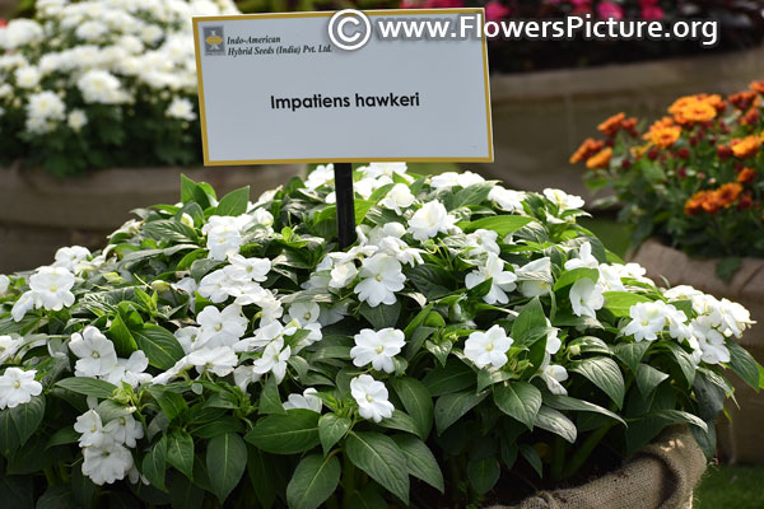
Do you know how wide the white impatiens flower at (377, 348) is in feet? 0.2 ft.
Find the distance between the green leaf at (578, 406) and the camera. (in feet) 4.7 ft.
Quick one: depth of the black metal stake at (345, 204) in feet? 5.2 ft.
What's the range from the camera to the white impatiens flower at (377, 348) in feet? 4.7 ft.
